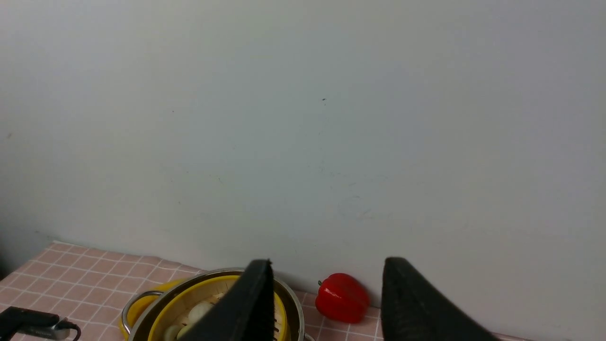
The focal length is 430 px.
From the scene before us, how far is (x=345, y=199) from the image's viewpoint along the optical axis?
2.278 ft

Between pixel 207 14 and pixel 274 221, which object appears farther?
pixel 274 221

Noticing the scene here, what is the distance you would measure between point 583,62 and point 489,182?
0.613 ft

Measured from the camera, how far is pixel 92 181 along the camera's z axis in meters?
0.87

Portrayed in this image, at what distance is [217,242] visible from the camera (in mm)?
857

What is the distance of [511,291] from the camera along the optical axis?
687mm

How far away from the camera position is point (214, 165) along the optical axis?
74.5 cm

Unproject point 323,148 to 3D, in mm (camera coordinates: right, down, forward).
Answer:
(17, -45, 656)

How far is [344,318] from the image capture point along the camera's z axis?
756 millimetres

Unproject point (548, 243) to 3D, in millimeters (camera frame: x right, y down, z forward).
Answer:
(339, 94, 620)

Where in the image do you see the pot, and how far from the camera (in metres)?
[291,297], 0.732 metres

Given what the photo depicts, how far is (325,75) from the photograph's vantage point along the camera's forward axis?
589 mm

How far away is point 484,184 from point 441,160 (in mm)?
69

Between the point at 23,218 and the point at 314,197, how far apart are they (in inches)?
29.73

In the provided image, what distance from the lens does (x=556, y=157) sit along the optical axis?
551mm

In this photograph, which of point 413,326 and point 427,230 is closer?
point 413,326

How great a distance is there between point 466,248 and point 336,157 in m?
0.25

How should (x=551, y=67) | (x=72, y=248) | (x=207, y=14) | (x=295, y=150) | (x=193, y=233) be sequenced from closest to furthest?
1. (x=551, y=67)
2. (x=207, y=14)
3. (x=295, y=150)
4. (x=193, y=233)
5. (x=72, y=248)
